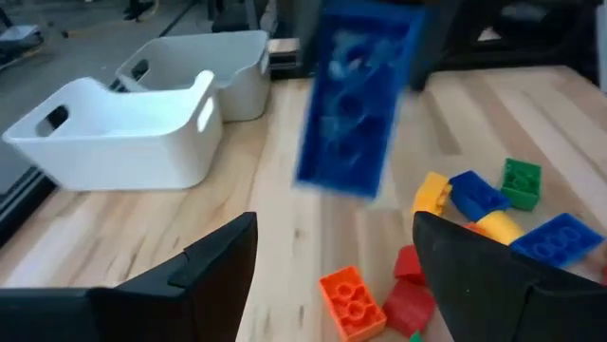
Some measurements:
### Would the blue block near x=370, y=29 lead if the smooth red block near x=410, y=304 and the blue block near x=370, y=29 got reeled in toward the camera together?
Yes.

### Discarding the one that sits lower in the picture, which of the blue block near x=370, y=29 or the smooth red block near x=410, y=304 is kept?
The blue block.

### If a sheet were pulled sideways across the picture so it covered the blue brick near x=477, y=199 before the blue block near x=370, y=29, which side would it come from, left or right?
Right.

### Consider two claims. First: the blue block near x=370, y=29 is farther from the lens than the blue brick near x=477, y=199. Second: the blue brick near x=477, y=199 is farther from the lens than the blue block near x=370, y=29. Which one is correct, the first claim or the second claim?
The second claim.

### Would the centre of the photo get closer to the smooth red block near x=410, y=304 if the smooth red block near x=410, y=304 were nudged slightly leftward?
Yes.

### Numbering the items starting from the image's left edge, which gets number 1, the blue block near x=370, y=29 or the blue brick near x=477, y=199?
The blue block.

